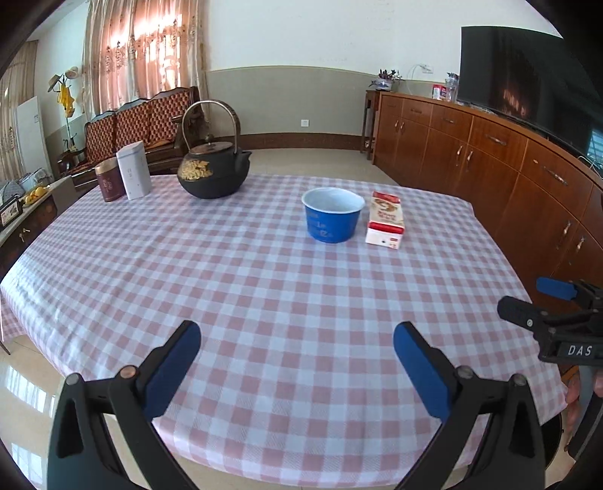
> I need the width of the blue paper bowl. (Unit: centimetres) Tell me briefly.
For the blue paper bowl, the width is 7.5 cm.
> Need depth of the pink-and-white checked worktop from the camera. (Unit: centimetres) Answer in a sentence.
The distance from the camera to the pink-and-white checked worktop is 23.6 cm.
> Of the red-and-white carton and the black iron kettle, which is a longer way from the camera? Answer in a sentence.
Of the red-and-white carton and the black iron kettle, the one sitting further away is the black iron kettle.
